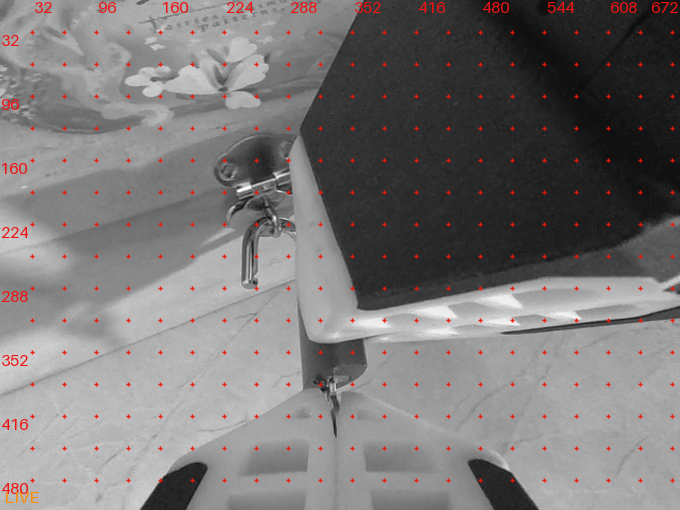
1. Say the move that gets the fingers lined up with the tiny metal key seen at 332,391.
Left 0.1 centimeters / up 0.7 centimeters
